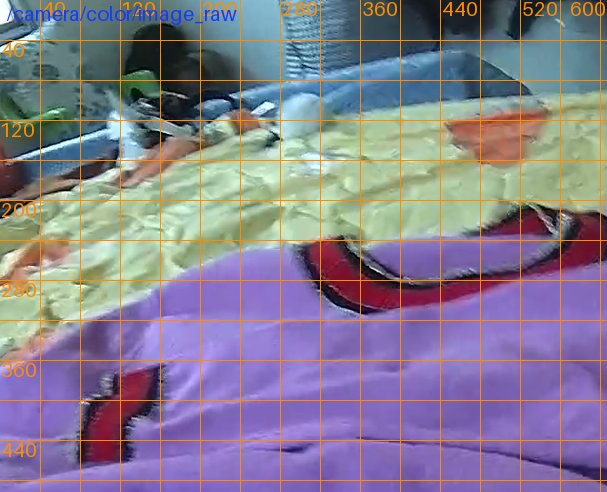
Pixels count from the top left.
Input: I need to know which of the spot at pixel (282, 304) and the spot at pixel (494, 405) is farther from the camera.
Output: The spot at pixel (282, 304)
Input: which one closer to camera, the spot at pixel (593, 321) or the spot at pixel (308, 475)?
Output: The spot at pixel (308, 475)
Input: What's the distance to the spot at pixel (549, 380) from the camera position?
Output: Approximately 9.0 inches
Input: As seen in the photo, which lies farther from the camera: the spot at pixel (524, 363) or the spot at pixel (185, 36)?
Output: The spot at pixel (185, 36)
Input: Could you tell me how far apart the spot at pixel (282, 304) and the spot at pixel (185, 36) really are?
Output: Approximately 111.0 inches
